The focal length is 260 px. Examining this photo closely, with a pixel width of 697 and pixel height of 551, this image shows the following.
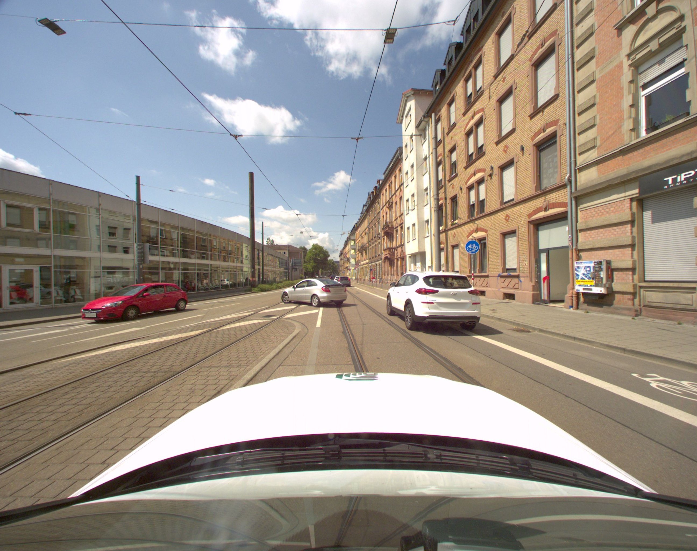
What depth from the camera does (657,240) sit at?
7.10 meters

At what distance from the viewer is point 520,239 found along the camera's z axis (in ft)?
38.7

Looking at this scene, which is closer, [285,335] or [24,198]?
[285,335]

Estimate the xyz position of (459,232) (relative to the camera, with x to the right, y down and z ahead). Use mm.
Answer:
(6961, -2675, 17157)

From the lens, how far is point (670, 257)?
6869mm

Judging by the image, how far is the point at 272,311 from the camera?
11282 millimetres

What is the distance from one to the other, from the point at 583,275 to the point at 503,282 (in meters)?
4.41

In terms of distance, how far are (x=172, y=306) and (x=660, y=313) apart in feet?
58.5

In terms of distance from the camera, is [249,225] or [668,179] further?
[249,225]

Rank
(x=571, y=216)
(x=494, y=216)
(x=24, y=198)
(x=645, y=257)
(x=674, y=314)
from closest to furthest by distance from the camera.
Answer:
(x=674, y=314) < (x=645, y=257) < (x=571, y=216) < (x=494, y=216) < (x=24, y=198)

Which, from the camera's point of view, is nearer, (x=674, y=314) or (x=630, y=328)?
(x=630, y=328)

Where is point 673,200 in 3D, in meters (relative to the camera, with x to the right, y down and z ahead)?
(8.29, -1.86, 6.75)

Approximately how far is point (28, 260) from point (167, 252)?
873cm

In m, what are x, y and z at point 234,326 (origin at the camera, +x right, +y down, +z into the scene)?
(-3.66, 1.59, 8.03)

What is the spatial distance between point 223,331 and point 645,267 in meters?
12.1

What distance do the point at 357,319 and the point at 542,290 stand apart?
8.10 metres

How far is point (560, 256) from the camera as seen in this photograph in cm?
1134

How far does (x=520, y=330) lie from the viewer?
727 cm

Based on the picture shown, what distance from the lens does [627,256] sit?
761 cm

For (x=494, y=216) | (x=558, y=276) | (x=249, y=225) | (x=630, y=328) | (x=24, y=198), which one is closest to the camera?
(x=630, y=328)

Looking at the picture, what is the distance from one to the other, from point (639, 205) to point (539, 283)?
4.35m

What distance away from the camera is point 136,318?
11.0 m

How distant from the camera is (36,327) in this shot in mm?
9876
